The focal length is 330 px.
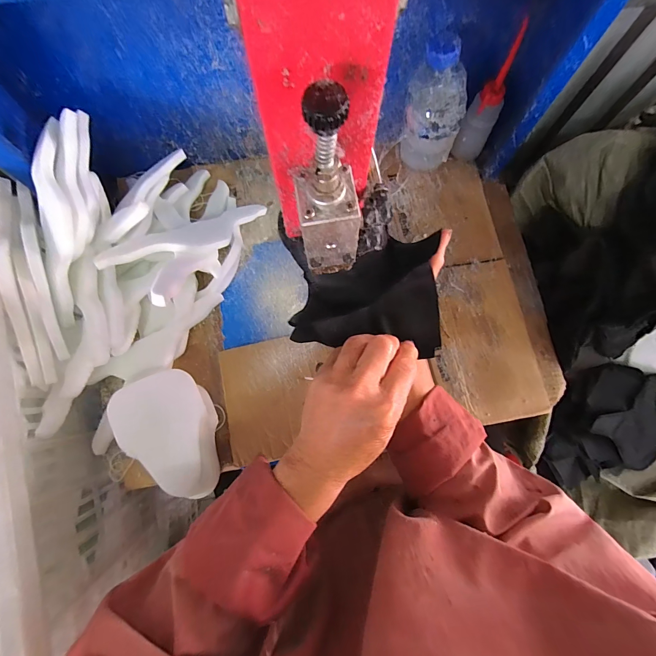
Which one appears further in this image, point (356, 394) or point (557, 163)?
point (557, 163)

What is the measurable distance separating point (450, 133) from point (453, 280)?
0.692 ft

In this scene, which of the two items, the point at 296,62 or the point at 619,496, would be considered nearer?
the point at 296,62

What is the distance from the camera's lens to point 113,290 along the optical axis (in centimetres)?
43.8

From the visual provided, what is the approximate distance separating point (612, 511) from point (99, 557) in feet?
2.865

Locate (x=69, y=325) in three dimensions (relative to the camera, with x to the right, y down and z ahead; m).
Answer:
(-0.329, -0.003, 0.423)

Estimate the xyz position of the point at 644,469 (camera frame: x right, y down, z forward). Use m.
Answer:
(0.571, 0.254, 0.598)

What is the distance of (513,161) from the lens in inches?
28.87

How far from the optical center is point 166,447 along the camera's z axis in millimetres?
391

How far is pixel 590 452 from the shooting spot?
23.39 inches

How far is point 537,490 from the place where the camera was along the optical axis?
34.6 cm

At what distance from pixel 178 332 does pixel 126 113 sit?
12.14 inches

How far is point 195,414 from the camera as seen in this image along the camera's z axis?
407mm

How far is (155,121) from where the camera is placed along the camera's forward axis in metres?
0.474

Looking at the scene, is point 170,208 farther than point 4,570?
Yes

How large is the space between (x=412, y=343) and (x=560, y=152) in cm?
48.8

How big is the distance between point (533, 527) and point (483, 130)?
0.539 meters

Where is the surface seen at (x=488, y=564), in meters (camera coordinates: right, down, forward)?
(0.120, 0.176, 0.248)

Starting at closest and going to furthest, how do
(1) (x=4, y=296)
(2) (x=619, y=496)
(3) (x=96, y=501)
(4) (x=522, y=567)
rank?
(4) (x=522, y=567) → (1) (x=4, y=296) → (3) (x=96, y=501) → (2) (x=619, y=496)

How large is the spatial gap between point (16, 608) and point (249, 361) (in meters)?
0.317

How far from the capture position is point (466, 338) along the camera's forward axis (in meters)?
0.493

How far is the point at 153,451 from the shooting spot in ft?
1.271

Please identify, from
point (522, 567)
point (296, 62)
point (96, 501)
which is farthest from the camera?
point (96, 501)
